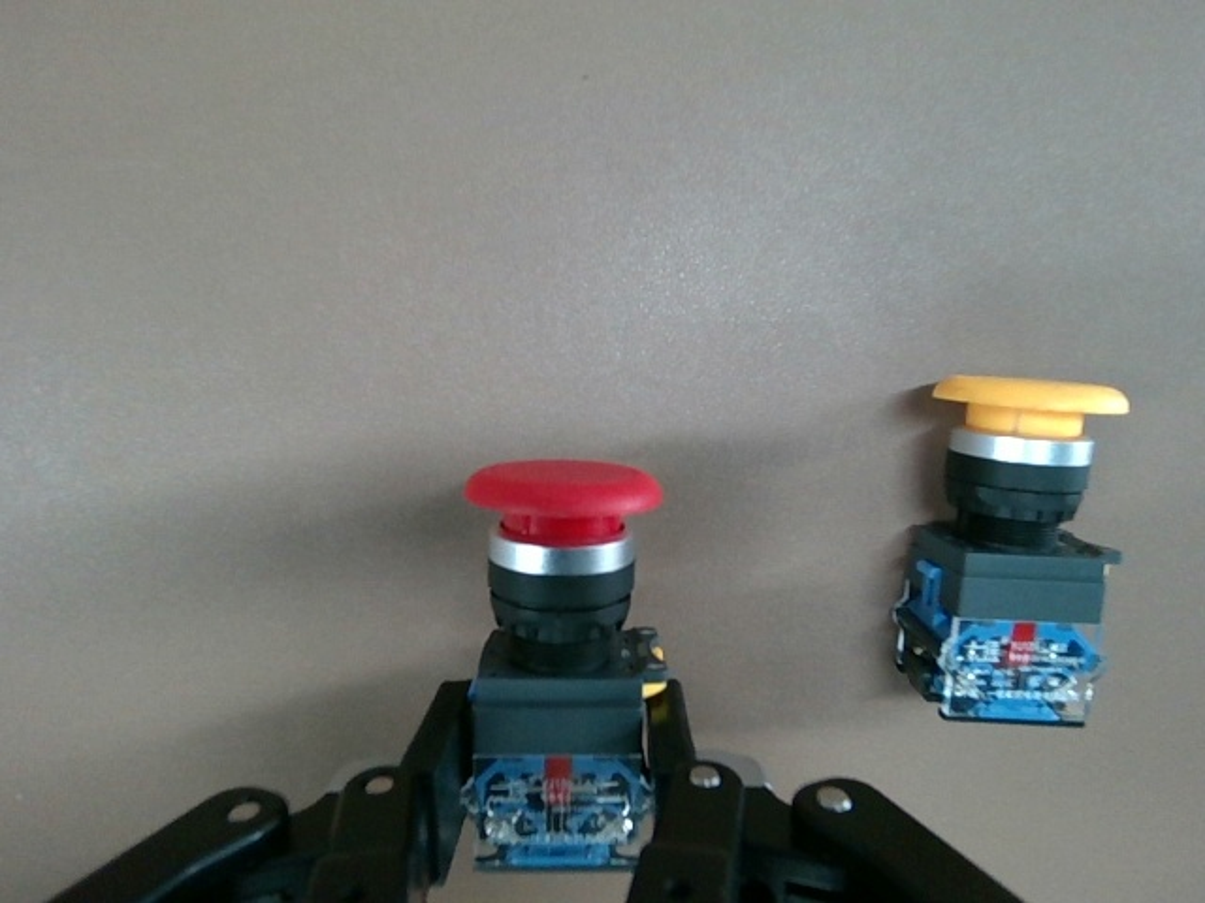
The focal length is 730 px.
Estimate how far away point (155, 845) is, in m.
0.100
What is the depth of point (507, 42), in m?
0.174
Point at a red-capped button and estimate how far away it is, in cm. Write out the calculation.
Location: (554, 503)
Edges: (473, 503), (659, 503)
Span in the image = 659 − 473 = 186 px
True span ≈ 3.6 cm
Depth = focal length × true span ÷ span in the image = 730 × 3.6 ÷ 186 = 14.1 cm
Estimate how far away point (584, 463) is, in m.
0.156
